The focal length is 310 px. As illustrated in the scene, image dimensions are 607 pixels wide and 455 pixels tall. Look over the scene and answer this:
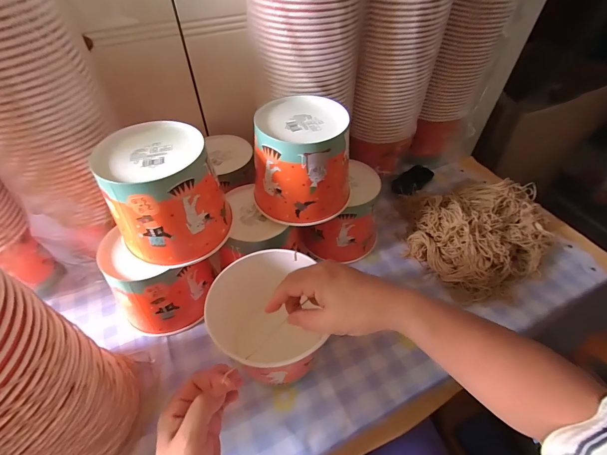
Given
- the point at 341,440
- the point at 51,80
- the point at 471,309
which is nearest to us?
the point at 51,80

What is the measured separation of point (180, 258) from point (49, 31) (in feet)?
0.942

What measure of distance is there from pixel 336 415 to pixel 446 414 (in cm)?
42.3

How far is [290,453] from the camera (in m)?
0.399

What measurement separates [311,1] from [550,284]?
0.610 meters

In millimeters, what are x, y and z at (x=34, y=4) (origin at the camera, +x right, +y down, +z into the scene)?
(-275, -228, 319)

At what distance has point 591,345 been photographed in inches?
30.12

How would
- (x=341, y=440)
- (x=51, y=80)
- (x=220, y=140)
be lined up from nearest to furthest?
(x=51, y=80)
(x=341, y=440)
(x=220, y=140)

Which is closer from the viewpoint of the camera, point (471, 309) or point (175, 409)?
point (175, 409)

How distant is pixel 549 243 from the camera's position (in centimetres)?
58.4

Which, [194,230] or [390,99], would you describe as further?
[390,99]

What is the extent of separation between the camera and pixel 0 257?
0.446 meters

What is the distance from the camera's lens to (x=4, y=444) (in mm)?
255

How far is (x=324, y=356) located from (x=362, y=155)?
0.416 m

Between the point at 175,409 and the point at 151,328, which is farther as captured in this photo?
the point at 151,328

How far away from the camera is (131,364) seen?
46.7cm

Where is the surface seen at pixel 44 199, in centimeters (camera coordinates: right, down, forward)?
(-35.3, -3.8, 42.7)

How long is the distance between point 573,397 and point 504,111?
1090 mm

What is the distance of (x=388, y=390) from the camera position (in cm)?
44.7

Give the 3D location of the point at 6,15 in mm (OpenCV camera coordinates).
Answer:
(-289, -207, 305)

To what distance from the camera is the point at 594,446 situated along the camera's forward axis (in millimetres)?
238

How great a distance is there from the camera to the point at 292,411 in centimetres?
43.0

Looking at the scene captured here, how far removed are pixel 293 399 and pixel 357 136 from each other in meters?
0.485
